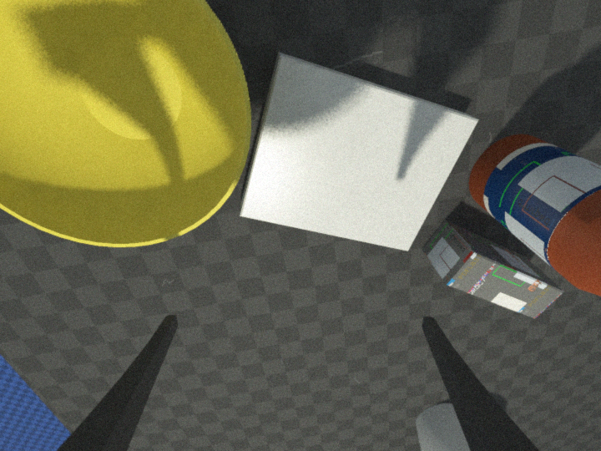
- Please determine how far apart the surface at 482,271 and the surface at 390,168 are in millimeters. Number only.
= 73
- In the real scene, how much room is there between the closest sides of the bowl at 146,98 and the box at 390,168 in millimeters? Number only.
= 14
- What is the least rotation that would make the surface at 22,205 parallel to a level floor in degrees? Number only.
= 85
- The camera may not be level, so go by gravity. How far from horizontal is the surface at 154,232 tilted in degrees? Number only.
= 84
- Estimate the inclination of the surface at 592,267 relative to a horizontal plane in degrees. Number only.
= 67
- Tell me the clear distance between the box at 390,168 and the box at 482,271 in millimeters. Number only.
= 18
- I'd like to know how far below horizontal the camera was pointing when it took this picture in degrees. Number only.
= 59
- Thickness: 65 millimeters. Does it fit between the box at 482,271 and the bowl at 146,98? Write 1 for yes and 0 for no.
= 1
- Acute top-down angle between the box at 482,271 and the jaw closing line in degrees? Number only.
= 27
